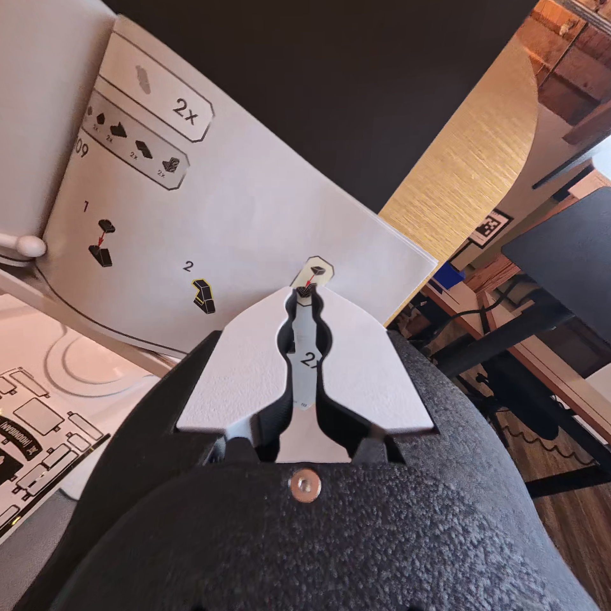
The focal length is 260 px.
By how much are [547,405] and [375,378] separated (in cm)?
178.4

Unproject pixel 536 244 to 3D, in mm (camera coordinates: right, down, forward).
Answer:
(183, -49, 203)

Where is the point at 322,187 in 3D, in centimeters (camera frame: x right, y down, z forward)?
(0.8, -5.4, 11.8)

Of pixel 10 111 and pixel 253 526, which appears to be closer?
pixel 253 526

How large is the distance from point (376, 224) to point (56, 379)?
12.12 inches

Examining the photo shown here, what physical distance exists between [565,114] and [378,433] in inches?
227.92

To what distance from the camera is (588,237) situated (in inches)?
7.46

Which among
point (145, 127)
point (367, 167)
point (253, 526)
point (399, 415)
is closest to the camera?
point (253, 526)

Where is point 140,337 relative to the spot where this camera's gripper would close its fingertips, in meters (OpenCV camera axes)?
(-0.088, 0.025, -0.008)

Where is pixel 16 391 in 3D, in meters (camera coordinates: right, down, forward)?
(-0.242, 0.072, 0.215)

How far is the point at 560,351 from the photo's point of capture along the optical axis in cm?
181.2

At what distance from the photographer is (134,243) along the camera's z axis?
0.119 metres

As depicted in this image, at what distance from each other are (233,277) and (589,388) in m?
2.364

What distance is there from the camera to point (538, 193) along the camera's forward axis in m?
4.168

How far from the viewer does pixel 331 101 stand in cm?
11.6

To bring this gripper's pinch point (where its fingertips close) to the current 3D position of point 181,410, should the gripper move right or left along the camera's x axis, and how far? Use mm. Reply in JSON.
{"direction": "left", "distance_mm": 33}

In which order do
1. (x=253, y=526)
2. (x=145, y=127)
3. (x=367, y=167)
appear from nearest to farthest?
(x=253, y=526) → (x=145, y=127) → (x=367, y=167)

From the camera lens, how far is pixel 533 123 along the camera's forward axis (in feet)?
0.381

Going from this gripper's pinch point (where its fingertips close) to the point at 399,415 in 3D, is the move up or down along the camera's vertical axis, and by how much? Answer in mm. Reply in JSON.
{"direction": "down", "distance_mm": 36}

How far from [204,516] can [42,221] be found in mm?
163

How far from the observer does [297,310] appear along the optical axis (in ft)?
0.457

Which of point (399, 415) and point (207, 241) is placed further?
point (207, 241)

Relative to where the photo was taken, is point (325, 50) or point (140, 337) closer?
point (325, 50)

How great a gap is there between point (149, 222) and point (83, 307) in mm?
59

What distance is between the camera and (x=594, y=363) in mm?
1725

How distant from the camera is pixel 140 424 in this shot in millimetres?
64

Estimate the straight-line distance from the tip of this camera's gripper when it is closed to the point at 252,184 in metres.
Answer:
0.060
